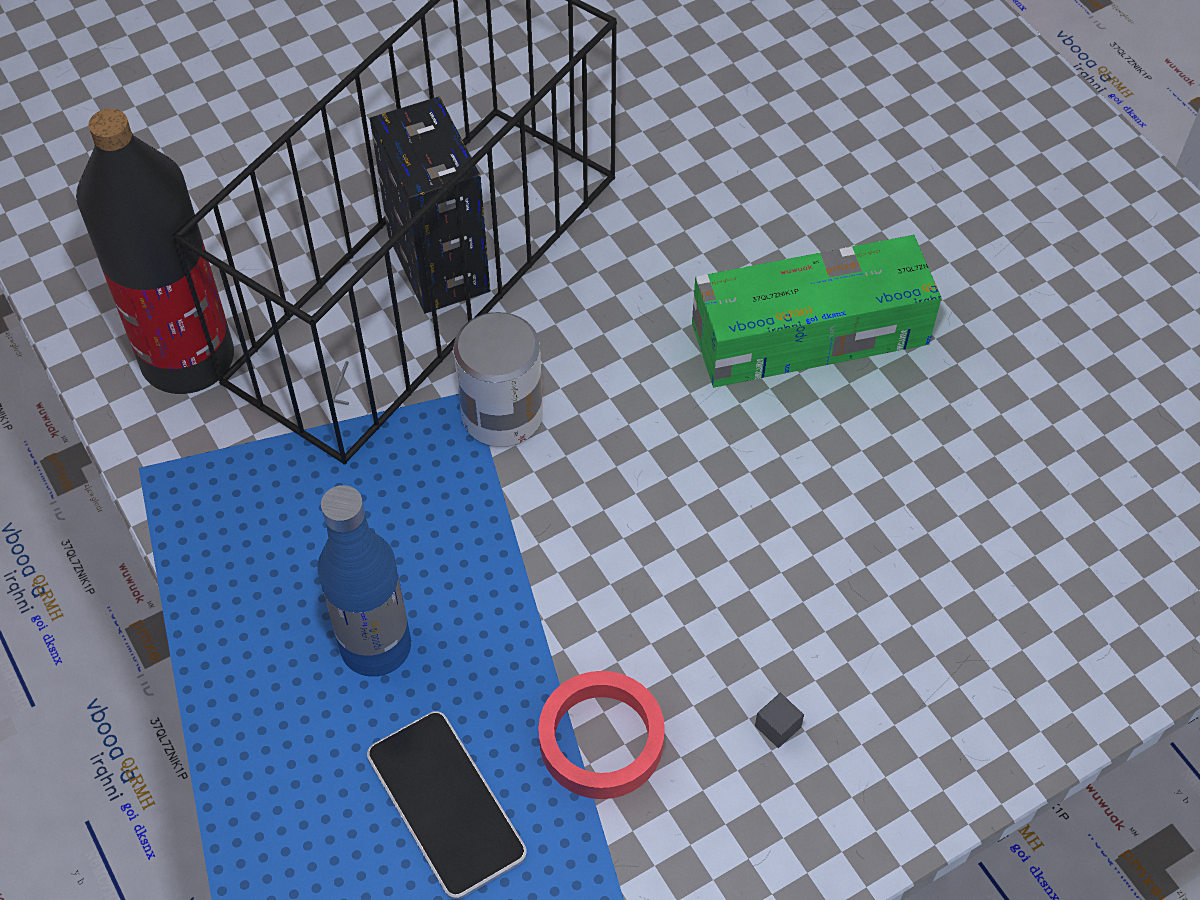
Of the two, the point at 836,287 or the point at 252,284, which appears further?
the point at 836,287

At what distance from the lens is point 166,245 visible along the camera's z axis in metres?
1.449

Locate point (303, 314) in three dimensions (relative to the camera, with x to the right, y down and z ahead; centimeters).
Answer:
(-23.5, -10.7, 139.6)

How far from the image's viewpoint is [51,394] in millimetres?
2436

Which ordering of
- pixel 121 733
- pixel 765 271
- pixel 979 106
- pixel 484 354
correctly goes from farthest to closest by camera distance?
pixel 121 733 > pixel 979 106 > pixel 765 271 > pixel 484 354

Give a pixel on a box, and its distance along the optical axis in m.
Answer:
(814,310), 1.575 m

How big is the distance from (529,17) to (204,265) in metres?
0.390

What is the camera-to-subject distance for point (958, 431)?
1.592 meters

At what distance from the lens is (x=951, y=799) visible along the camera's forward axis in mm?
1404

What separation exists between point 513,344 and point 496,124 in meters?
0.374

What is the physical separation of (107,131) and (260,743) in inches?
19.72

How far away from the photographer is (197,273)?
4.941ft

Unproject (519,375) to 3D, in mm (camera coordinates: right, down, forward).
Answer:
(-68, -63, 1495)

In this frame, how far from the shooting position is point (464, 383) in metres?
1.516

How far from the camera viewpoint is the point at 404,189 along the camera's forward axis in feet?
5.011

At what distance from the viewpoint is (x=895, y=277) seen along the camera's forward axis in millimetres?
1595

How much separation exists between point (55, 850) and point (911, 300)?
121.5cm

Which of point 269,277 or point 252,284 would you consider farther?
point 269,277
